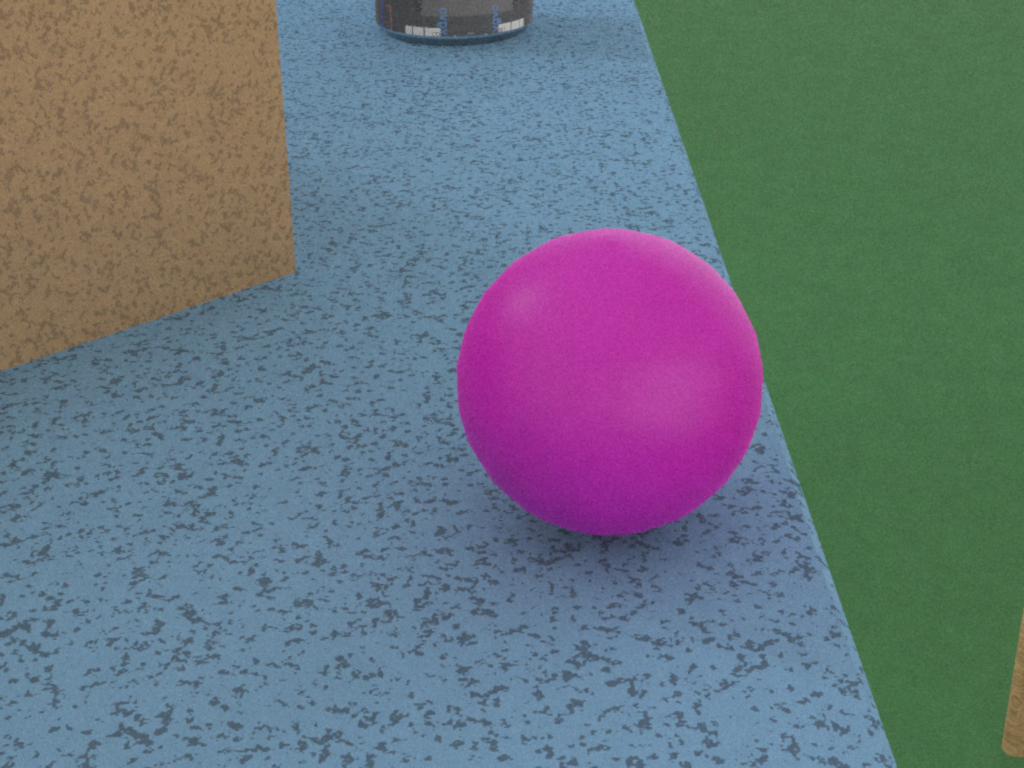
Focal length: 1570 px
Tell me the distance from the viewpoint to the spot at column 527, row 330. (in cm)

27.0 centimeters.

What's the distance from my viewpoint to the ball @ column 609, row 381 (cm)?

26.4 centimeters.

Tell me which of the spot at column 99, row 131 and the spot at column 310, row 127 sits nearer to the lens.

The spot at column 99, row 131.

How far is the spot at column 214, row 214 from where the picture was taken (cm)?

39.4 centimeters.

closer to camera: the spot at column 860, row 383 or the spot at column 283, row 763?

The spot at column 283, row 763.

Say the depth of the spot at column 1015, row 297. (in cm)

272.0 centimeters.

